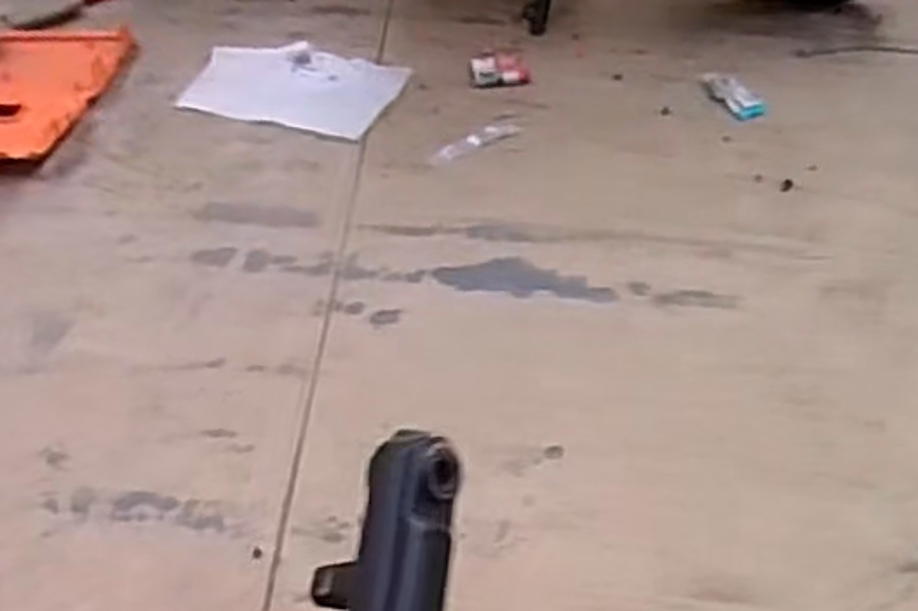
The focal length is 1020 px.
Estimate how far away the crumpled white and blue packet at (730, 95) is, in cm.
163.0
